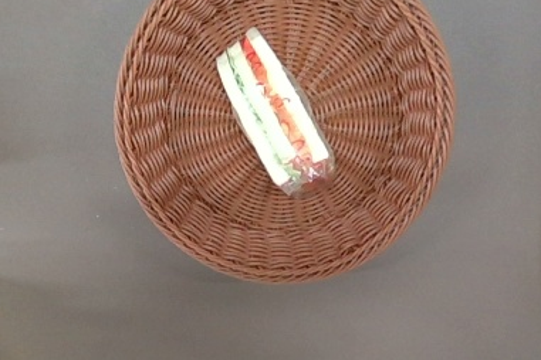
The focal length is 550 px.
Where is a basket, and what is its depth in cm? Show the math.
Pixel: (345, 26)
Edges: (134, 34), (435, 184)
Apparent size = √((435 − 134)² + (184 − 34)²) = 336 px
Physical size ≈ 28.7 cm
Depth = focal length × physical size ÷ apparent size = 550 × 28.7 ÷ 336 = 47.0 cm
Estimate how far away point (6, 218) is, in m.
0.568
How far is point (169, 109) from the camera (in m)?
0.517
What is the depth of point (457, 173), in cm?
53.8
